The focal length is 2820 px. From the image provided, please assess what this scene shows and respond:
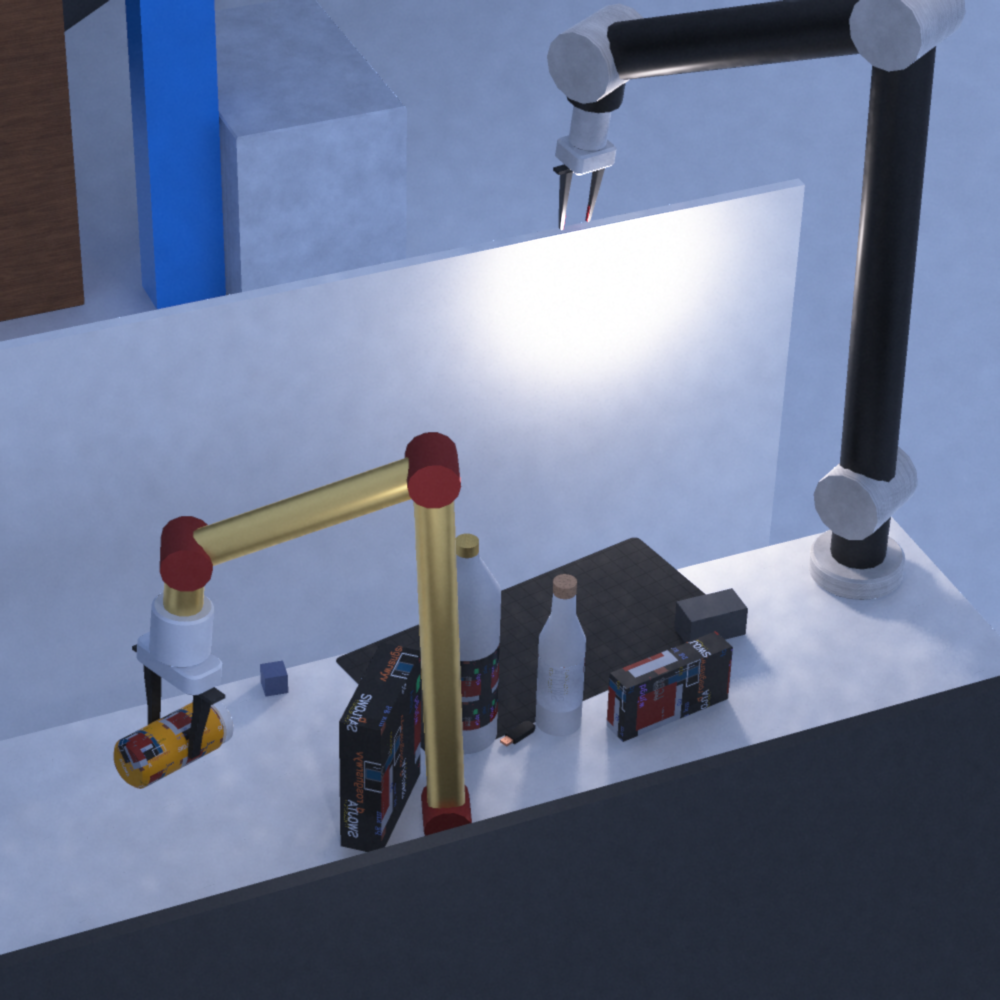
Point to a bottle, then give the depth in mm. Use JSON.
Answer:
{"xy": [561, 663], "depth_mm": 3590}

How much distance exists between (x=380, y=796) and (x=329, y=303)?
0.79 m

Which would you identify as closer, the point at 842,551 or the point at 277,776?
the point at 277,776

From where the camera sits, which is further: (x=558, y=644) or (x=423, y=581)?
(x=558, y=644)

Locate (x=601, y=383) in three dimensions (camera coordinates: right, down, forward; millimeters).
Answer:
(150, -172, 4171)

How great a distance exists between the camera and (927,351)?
5.70 meters

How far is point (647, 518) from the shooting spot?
4.36m

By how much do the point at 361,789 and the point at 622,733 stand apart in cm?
40.2

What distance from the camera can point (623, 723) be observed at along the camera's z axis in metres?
3.64

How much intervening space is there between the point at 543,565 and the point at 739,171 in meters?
2.17

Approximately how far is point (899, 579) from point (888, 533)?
0.07m

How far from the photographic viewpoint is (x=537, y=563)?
14.179 ft

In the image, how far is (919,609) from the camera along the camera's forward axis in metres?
3.90

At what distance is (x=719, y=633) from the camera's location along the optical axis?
3.82 metres

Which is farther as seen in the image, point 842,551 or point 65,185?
point 65,185

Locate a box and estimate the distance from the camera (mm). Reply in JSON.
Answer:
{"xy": [669, 686], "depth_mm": 3648}

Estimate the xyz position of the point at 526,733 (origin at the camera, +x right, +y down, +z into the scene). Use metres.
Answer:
(0.034, 0.303, 3.654)

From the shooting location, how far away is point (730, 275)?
13.634ft

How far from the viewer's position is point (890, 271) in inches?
143.02
